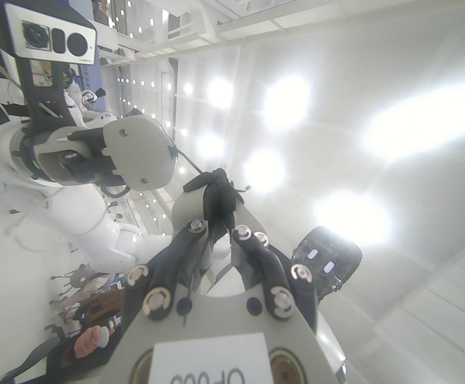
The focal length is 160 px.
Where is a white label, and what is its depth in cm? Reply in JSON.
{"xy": [238, 359], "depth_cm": 5.1}
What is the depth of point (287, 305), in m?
0.062
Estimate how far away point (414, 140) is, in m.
2.310
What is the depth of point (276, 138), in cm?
378.5
